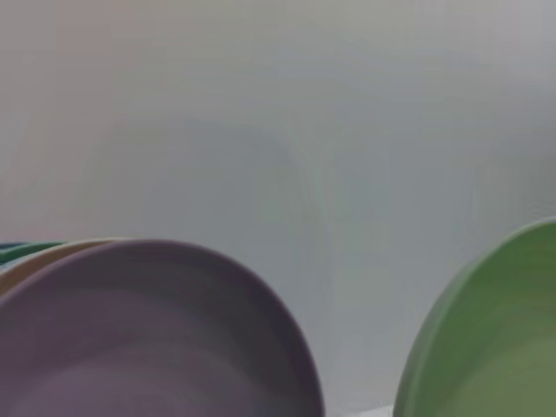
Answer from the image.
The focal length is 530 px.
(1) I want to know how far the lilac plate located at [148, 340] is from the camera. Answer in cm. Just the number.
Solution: 27.0
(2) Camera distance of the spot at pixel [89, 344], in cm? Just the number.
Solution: 24.7
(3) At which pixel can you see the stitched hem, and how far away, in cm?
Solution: Not in the image
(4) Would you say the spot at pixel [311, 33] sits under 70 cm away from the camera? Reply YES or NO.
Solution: YES
